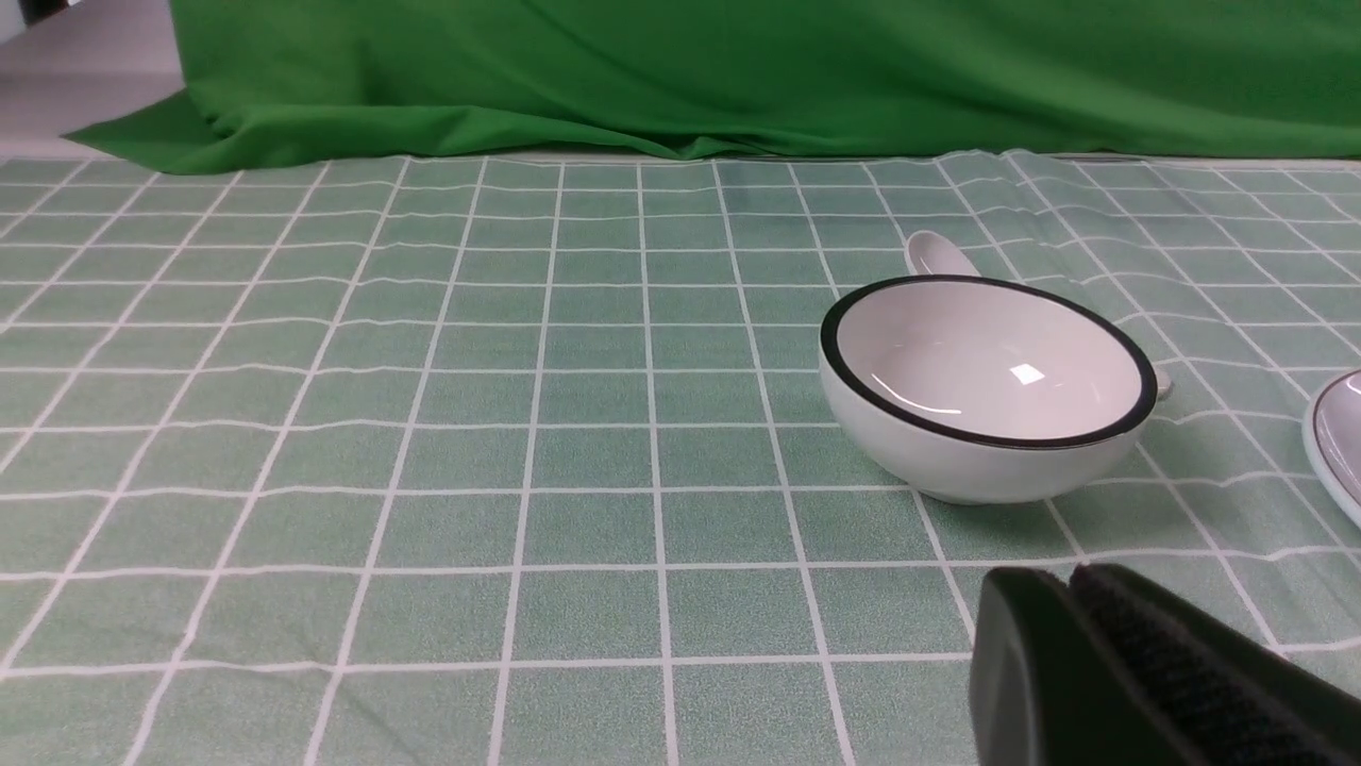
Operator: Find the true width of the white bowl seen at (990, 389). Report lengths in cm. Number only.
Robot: 11
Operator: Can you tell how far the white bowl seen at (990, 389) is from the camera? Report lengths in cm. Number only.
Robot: 36
